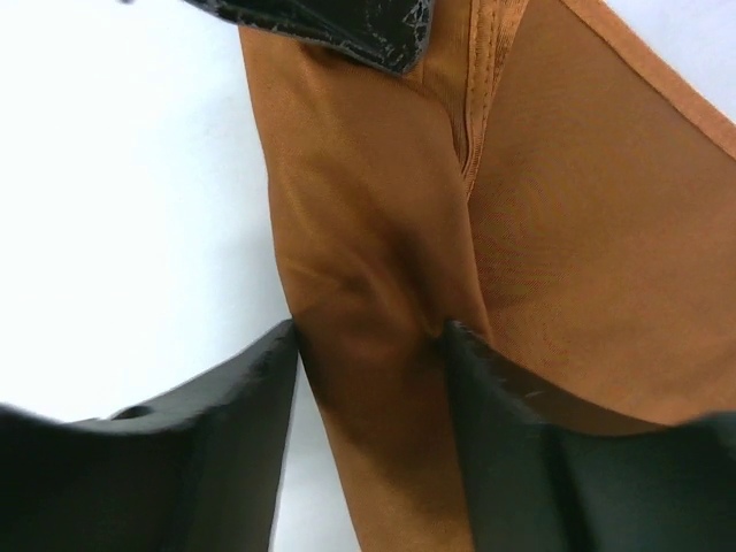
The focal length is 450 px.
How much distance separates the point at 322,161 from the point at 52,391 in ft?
0.425

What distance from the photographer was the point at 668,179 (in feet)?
0.554

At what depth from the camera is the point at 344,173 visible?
13.5 centimetres

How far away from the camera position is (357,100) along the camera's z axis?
134 millimetres

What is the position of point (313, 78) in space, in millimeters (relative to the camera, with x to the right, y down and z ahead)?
(-18, -57, 133)

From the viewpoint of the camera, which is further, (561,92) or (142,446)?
(561,92)

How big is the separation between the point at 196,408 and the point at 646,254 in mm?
167

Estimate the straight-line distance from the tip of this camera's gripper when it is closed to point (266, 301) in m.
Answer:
0.044

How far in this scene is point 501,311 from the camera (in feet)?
0.560

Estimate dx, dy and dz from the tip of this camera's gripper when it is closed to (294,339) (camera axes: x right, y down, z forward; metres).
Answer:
(-0.024, 0.004, -0.007)

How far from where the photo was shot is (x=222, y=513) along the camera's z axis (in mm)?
78

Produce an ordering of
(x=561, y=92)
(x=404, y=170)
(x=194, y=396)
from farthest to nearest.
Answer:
(x=561, y=92), (x=404, y=170), (x=194, y=396)

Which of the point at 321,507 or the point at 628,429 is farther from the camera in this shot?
the point at 321,507

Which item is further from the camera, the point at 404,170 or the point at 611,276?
the point at 611,276

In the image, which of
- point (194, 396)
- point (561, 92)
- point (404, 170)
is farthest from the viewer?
point (561, 92)

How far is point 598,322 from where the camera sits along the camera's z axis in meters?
0.172

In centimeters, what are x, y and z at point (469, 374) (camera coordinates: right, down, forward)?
(2.4, 2.5, 11.1)

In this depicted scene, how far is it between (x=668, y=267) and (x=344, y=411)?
0.440 feet

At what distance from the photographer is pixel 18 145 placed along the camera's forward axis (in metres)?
0.152

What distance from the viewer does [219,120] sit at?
0.162 m

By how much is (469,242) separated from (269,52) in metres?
0.085

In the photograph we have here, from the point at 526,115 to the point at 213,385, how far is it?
136mm

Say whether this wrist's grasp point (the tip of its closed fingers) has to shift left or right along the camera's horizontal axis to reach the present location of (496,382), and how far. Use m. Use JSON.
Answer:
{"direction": "right", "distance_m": 0.026}

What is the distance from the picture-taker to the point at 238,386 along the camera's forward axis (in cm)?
9.1

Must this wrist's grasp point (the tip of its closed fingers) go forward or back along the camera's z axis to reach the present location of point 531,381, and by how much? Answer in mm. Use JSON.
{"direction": "back", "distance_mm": 56}

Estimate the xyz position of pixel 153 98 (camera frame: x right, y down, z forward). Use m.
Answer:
(-0.078, -0.062, 0.159)

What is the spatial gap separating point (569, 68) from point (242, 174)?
4.85 inches
